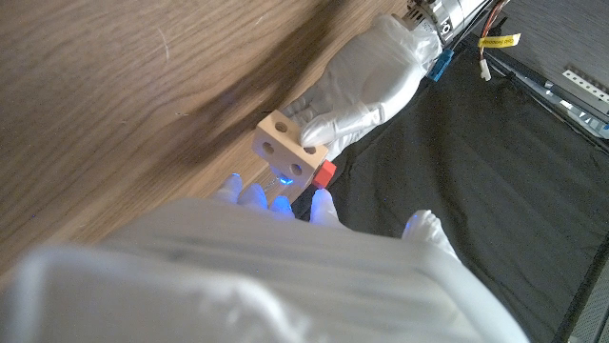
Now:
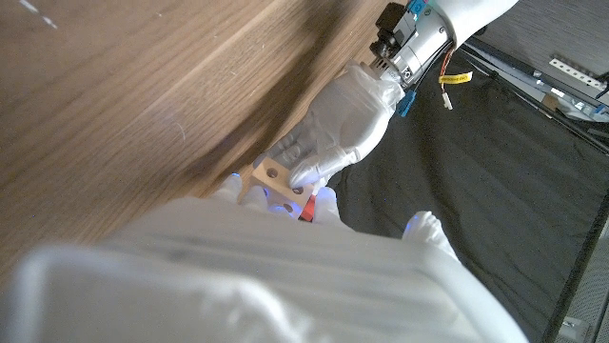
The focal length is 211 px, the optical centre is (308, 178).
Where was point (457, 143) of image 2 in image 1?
[468, 143]
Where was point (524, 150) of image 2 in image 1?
[538, 155]
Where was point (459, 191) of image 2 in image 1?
[467, 193]
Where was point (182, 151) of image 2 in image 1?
[168, 92]
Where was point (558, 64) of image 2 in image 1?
[571, 76]
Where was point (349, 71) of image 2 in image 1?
[377, 24]
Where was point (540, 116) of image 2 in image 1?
[554, 120]
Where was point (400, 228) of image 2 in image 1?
[402, 227]
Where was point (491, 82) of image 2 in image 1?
[507, 83]
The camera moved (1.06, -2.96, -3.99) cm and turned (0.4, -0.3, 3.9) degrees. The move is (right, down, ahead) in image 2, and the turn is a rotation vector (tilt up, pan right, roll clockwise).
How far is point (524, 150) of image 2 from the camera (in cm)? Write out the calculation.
In image 1: (538, 155)
Lens distortion: small
With the camera's turn undone = (538, 155) rotated by (-0.4, 0.3, -3.9) degrees = (538, 141)
Disparity in x = 538 − 524 = 14 px
Pixels from centre = 538 − 308 = 230 px
Depth = (focal length × move right − pixels from centre × move ahead) / disparity = (211 × 1.06 − 230 × (-3.99)) / 14 = (223.66 − (-917.7)) / 14 = 1141.36 / 14 = 81.5 cm
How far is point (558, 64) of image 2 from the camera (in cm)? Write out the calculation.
In image 1: (571, 76)
Lens distortion: small, but non-square pixels can throw off triangulation
Depth ≈ 157.2 cm
